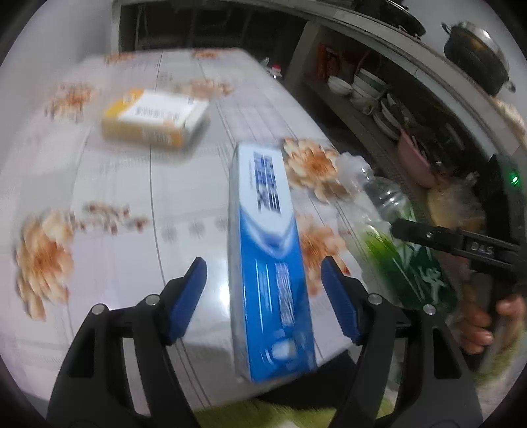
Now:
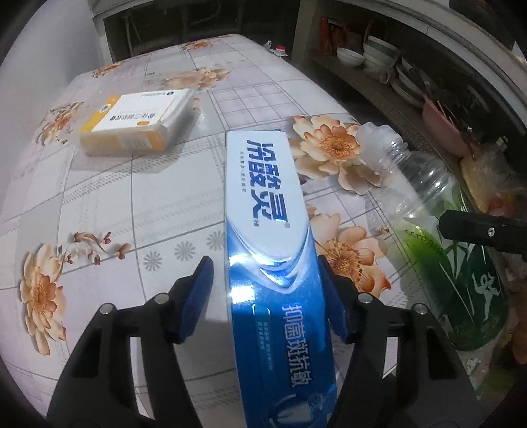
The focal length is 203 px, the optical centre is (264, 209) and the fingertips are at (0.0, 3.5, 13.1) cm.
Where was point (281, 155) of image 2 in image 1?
[277, 168]
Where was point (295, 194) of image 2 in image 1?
[286, 196]
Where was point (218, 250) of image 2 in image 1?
[223, 231]
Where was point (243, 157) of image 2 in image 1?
[251, 165]
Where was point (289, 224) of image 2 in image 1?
[281, 216]
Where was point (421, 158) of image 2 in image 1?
[383, 182]
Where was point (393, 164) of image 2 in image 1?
[360, 185]
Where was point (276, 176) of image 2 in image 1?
[273, 182]
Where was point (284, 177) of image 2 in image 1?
[278, 184]
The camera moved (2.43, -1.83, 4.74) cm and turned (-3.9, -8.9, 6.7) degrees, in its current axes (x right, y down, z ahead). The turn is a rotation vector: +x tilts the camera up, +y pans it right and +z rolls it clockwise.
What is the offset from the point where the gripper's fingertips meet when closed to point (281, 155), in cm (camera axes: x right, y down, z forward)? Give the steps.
Match in image 1: (277, 168)
Lens distortion: small
Without the rotation = (277, 168) rotated by (3.9, 8.9, -6.7) degrees = (304, 149)
Disparity in x = 304 - 281 = 23 px
Pixels from centre = 304 - 264 = 40 px
Depth = (focal length × move right - pixels from centre × move ahead) / disparity = (203 × 2.43 - 40 × 4.74) / 23 = (493.29 - 189.6) / 23 = 303.69 / 23 = 13.2 cm
Right of the camera = (x - centre x) × depth / focal length = (281 - 264) × 13.2 / 203 = 1.1 cm
Down from the camera = (y - centre y) × depth / focal length = (155 - 209) × 13.2 / 203 = -3.5 cm
Offset = (right, down, depth) - fingertips = (1.1, -3.5, 13.2) - (0.0, 3.5, 13.1) = (1.1, -7.0, 0.1) cm
Between the fingers? no
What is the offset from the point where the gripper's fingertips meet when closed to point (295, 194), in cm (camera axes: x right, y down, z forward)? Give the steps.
Match in image 1: (286, 196)
Lens distortion: small
Without the rotation = (286, 196) rotated by (3.9, 8.9, -6.7) degrees = (316, 177)
Disparity in x = 316 - 295 = 21 px
Pixels from centre = 316 - 264 = 52 px
Depth = (focal length × move right - pixels from centre × move ahead) / disparity = (203 × 2.43 - 52 × 4.74) / 21 = (493.29 - 246.48) / 21 = 246.81 / 21 = 11.8 cm
Right of the camera = (x - centre x) × depth / focal length = (295 - 264) × 11.8 / 203 = 1.8 cm
Down from the camera = (y - centre y) × depth / focal length = (194 - 209) × 11.8 / 203 = -0.9 cm
Offset = (right, down, depth) - fingertips = (1.8, -0.9, 11.8) - (0.0, 3.5, 13.1) = (1.8, -4.4, -1.3) cm
Between the fingers? no
